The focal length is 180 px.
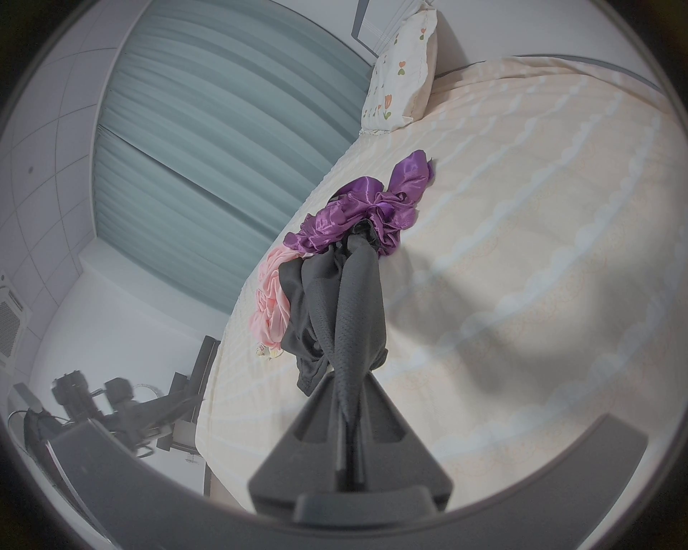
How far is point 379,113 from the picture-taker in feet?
1.652

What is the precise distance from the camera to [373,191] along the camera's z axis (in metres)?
0.286

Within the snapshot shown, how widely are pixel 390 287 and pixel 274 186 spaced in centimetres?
153.5

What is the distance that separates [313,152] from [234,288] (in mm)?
1904

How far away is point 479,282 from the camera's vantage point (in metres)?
0.139

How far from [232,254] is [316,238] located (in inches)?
77.36

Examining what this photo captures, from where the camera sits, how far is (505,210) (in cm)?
14.0

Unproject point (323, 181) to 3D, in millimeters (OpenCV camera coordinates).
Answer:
(-122, -570, 1044)

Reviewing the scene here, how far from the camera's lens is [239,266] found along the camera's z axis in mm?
1983

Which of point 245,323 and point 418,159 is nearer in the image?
point 418,159

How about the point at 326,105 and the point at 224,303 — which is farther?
the point at 224,303

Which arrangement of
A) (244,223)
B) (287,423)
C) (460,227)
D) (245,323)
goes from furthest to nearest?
(244,223)
(245,323)
(287,423)
(460,227)

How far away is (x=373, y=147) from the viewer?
55.4cm

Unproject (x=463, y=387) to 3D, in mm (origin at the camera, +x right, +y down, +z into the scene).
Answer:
(89, 83, 109)

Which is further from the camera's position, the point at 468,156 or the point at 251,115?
the point at 251,115

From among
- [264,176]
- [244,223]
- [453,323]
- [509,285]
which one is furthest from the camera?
[244,223]

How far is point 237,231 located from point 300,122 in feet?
3.761

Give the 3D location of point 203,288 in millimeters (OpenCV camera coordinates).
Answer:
(-1942, 173, 2208)

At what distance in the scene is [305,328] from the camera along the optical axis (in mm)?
245

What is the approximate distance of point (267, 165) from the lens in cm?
127.5

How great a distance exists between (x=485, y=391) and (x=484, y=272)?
0.097 meters

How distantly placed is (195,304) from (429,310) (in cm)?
315.9

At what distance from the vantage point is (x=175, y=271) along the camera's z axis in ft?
6.456
